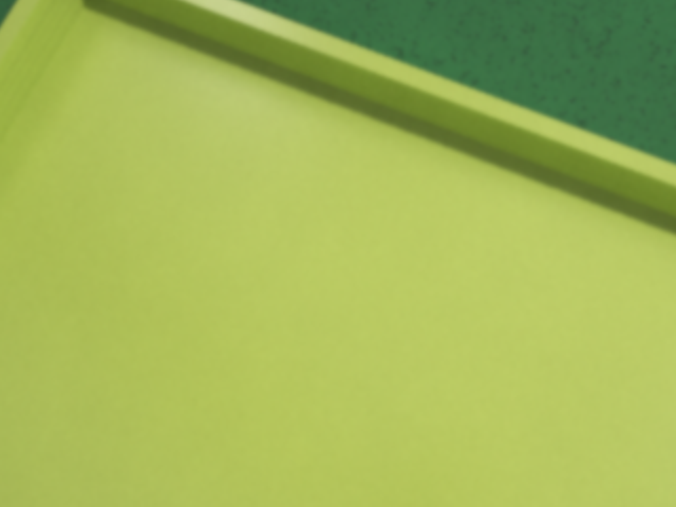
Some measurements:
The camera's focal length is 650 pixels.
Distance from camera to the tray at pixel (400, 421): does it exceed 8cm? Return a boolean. true
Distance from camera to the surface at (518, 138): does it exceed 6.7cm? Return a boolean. true
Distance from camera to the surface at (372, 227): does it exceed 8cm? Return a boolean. true
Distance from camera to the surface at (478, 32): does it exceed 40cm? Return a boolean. false
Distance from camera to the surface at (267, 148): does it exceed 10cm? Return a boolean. true
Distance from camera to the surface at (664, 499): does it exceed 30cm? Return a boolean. false
